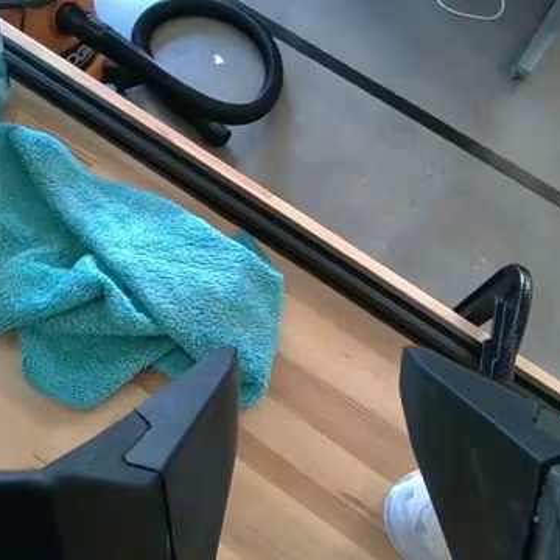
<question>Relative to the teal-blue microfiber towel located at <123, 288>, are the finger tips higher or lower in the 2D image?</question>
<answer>lower</answer>
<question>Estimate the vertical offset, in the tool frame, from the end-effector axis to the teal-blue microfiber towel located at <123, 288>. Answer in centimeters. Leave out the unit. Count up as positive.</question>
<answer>-6.3</answer>
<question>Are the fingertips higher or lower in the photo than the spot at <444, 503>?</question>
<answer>higher</answer>
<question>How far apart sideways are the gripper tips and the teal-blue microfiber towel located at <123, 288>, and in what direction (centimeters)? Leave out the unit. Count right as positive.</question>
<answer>-11.2</answer>
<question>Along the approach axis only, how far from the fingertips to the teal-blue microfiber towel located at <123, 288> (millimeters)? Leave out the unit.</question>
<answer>207</answer>
